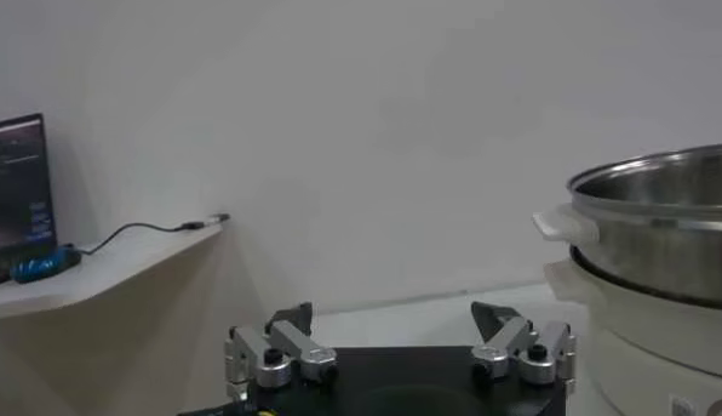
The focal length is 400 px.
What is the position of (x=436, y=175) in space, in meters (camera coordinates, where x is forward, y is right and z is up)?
(0.681, 0.130, 0.056)

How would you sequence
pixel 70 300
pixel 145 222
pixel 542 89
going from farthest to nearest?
pixel 145 222 > pixel 542 89 > pixel 70 300

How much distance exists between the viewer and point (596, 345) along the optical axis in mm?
383

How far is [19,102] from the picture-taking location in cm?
73.4

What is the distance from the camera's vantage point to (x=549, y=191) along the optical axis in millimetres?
666

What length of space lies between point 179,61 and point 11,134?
0.332 m

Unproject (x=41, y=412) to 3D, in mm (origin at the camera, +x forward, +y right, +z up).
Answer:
(855, -683, -438)

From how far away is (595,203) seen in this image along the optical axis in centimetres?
32.8

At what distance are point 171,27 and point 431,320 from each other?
0.654 metres

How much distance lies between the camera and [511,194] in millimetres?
673

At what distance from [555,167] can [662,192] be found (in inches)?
8.33

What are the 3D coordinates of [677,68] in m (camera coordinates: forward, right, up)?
(0.609, 0.498, 0.219)

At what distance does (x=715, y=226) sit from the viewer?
0.816 feet

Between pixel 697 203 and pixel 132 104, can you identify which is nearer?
pixel 697 203

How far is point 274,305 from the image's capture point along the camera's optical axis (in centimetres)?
75.5

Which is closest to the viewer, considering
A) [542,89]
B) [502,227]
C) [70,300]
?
[70,300]

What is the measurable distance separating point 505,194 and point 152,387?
2.607ft

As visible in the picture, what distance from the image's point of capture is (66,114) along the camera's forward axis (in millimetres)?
729

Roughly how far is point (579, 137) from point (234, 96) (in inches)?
23.02

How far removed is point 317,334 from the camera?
0.668 metres

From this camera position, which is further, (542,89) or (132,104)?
(132,104)

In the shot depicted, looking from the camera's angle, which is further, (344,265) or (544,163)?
(344,265)

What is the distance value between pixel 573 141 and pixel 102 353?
0.983 meters
